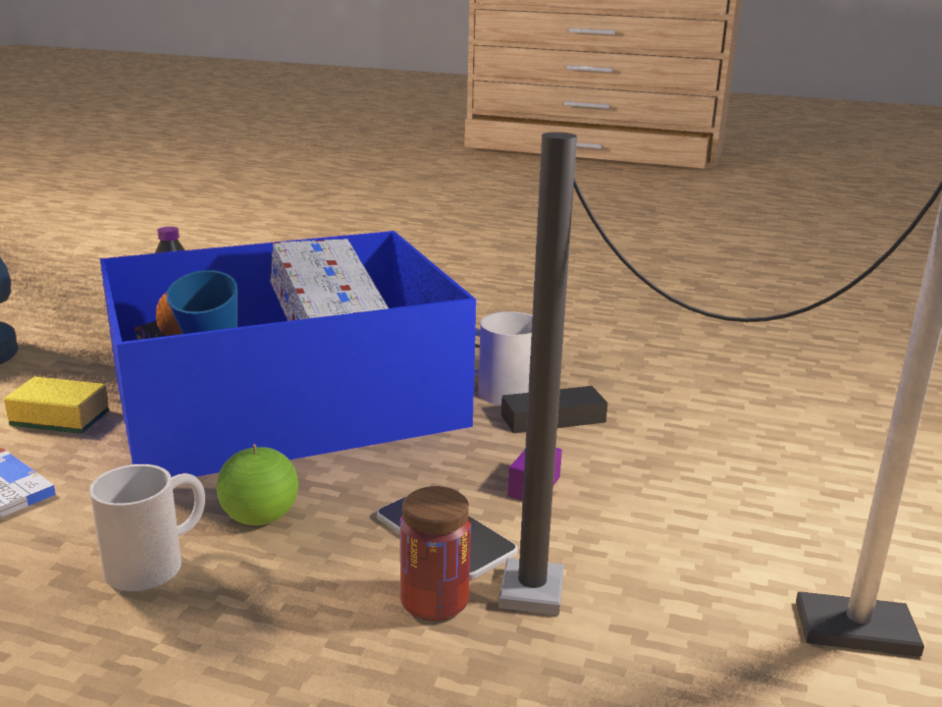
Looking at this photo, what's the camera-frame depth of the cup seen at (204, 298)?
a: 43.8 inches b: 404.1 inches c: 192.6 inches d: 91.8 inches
a
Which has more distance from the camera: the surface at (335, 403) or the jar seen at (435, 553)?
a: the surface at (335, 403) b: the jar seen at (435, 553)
a
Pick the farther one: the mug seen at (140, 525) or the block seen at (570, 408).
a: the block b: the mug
a
